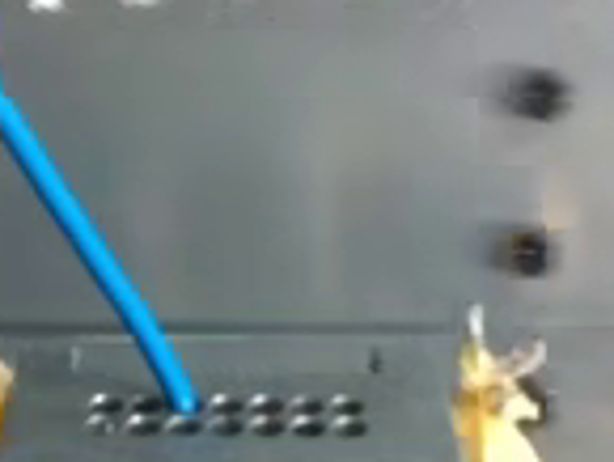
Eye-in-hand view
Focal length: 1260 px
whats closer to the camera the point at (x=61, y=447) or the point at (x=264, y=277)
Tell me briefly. the point at (x=61, y=447)
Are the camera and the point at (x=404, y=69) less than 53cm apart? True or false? True
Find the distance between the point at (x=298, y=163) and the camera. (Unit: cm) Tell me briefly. Around 25.8cm.
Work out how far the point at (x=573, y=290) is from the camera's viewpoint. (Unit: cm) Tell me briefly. Approximately 25.2cm.
